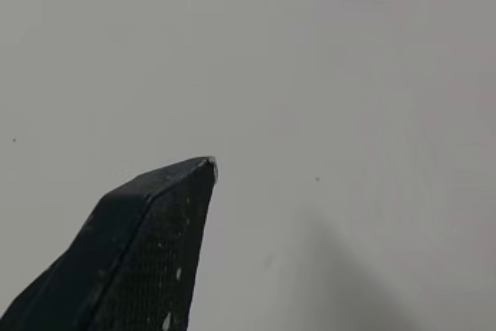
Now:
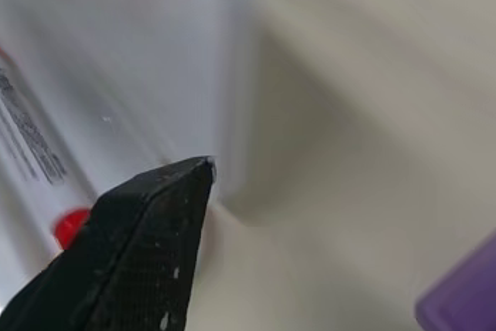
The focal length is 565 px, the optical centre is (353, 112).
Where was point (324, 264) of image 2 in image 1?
out of view
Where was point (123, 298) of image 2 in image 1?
on the gripper
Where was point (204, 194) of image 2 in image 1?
on the gripper
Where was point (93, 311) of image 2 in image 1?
on the gripper
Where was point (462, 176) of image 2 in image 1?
out of view
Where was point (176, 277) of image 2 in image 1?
on the gripper
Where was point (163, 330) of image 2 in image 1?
on the gripper
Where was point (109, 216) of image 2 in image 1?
on the gripper
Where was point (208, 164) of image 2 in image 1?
on the gripper
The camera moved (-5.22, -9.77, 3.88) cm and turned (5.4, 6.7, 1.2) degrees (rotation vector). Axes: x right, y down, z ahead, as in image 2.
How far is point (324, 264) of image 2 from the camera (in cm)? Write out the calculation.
Match in image 1: out of view, so can't triangulate
Estimated depth ≈ 16.9 cm
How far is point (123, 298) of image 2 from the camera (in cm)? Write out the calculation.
Match in image 1: it moves with the camera, so can't triangulate
Estimated depth ≈ 6.4 cm
